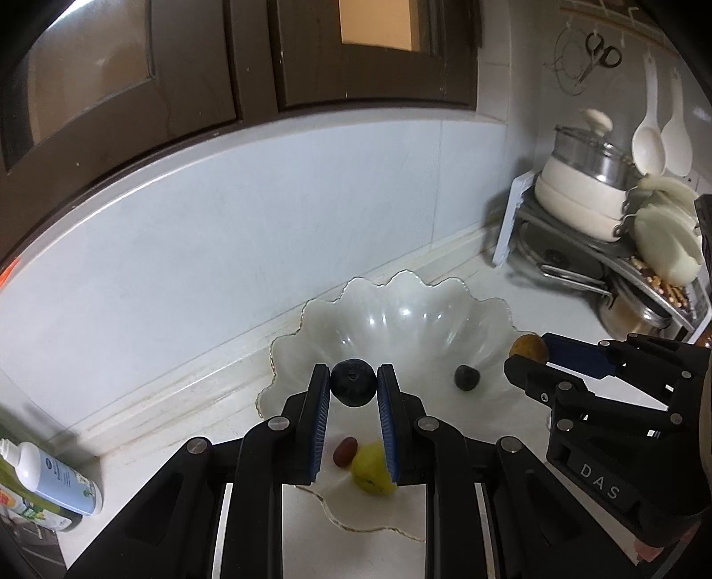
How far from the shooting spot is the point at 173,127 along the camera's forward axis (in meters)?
0.175

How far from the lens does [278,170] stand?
8.10 inches

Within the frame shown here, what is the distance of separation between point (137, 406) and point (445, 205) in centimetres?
48.5

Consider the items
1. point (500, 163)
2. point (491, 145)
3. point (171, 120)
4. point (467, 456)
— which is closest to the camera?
point (467, 456)

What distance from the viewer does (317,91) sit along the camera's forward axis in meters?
0.231

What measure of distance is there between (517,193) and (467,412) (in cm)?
31.0

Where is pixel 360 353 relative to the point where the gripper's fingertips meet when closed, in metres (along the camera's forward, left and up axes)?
(0.185, -0.009, -0.025)

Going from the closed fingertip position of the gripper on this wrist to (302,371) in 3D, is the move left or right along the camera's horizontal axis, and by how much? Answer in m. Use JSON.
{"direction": "left", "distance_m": 0.051}

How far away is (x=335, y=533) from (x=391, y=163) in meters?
0.374

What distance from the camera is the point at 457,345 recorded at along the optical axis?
308 mm

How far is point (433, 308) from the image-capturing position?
12.67 inches

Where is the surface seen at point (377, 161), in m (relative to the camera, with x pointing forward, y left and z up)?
(0.257, -0.026, 0.145)

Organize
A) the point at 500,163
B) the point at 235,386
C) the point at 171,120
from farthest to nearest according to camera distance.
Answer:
1. the point at 500,163
2. the point at 235,386
3. the point at 171,120

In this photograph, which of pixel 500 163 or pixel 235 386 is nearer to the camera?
pixel 235 386

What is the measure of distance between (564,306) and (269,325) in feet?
1.509

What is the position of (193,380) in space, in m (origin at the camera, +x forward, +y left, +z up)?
(0.260, 0.178, -0.087)

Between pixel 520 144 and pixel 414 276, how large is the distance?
369 mm

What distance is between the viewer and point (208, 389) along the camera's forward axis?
27.4cm

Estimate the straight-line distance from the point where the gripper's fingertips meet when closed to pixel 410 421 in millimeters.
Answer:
51

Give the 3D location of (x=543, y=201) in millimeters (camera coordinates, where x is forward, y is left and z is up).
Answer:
(327, -293, 155)

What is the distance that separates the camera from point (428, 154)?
0.944ft

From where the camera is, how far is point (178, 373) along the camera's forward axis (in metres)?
0.252

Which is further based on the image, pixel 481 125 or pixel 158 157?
pixel 481 125

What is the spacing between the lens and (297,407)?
0.304 feet

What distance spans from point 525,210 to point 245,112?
396 millimetres

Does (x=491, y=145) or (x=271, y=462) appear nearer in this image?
(x=271, y=462)

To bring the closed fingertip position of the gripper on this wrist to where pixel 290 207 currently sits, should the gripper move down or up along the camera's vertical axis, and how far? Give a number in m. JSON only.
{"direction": "up", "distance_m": 0.120}
